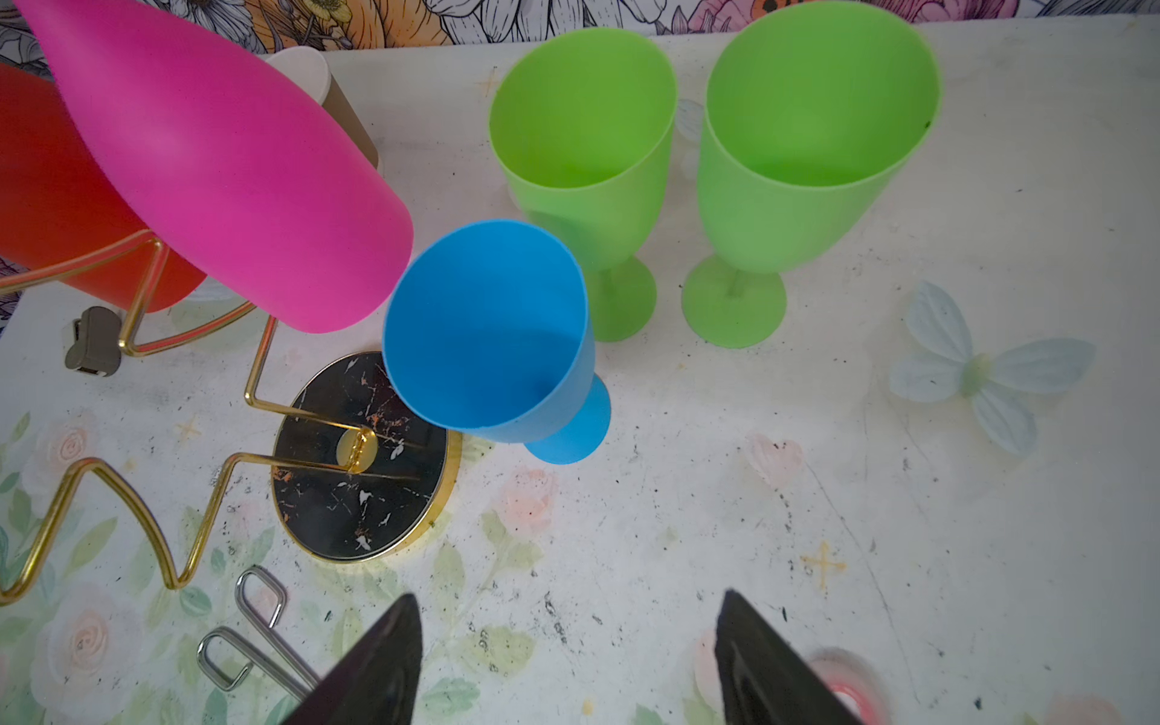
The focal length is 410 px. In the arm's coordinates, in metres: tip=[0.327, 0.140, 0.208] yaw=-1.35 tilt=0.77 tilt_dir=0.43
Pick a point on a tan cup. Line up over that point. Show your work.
Tan cup: at (299, 61)
Spot straight below the gripper: (623, 544)
Offset right in the picture ≈ -0.245 m
Offset up in the picture ≈ 0.361 m
Picture right, in the arm's axes = (cos(yaw), sin(yaw)) = (cos(-1.35), sin(-1.35)) = (0.219, -0.976)
Picture up, in the arm's axes = (-sin(yaw), cos(yaw)) = (0.976, 0.219)
Move = offset right * picture right + offset up * picture up = -0.245 * (0.219, -0.976) + 0.361 * (0.976, 0.219) = (0.299, 0.318) m
Goal = tip + move = (0.327, 0.140) + (0.299, 0.318) = (0.626, 0.458) m
Distance to move = sqrt(0.299^2 + 0.318^2) = 0.436 m
Already lined up (within 0.02 m)? 0.436 >= 0.02, so no
